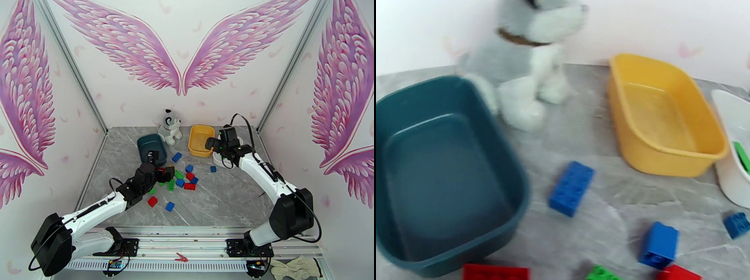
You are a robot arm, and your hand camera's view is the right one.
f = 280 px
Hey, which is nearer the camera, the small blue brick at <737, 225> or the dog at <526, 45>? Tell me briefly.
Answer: Looks like the dog.
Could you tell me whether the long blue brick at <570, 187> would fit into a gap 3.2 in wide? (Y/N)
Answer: Y
